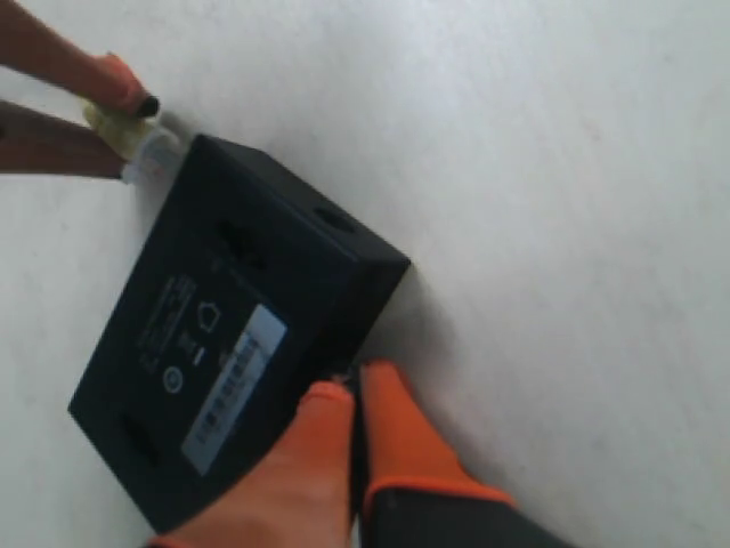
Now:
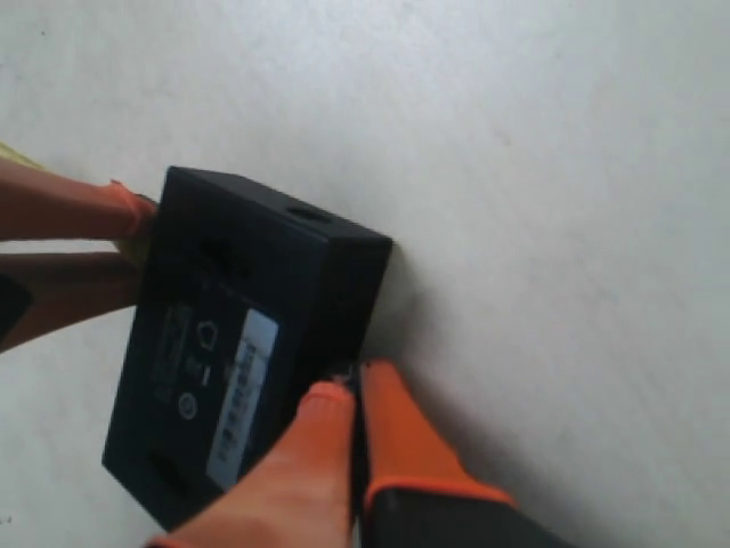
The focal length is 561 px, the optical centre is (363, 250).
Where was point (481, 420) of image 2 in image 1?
[481, 446]
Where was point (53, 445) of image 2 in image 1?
[16, 383]
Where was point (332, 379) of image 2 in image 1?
on the gripper
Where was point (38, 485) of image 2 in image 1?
out of view
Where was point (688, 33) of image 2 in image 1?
out of view
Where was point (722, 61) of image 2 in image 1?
out of view
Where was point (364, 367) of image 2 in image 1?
on the gripper
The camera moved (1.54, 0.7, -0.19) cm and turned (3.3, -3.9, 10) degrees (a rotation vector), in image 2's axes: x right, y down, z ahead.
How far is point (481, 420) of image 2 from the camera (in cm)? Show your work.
Match in image 1: (481, 446)
Lens distortion: small
Corrected for the turn = (481, 446) rotated by (-3.3, 3.9, -10) degrees = (561, 459)
Disparity in x = 561 - 481 = 80 px
Pixels from centre = 561 - 363 = 198 px
Depth = (focal length · move right - pixels from centre · move ahead) / disparity = (561 · 1.54 - 198 · (-0.19)) / 80 = (863.94 - (-37.62)) / 80 = 901.56 / 80 = 11.3 cm
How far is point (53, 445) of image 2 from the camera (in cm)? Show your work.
Match in image 1: (16, 383)
Lens distortion: small
Corrected for the turn = (16, 383) rotated by (-3.3, 3.9, -10) degrees = (91, 466)
Disparity in x = 91 - 53 = 38 px
Pixels from centre = 91 - 363 = -272 px
Depth = (focal length · move right - pixels from centre · move ahead) / disparity = (561 · 1.54 - (-272) · (-0.19)) / 38 = (863.94 - 51.68) / 38 = 812.26 / 38 = 21.4 cm
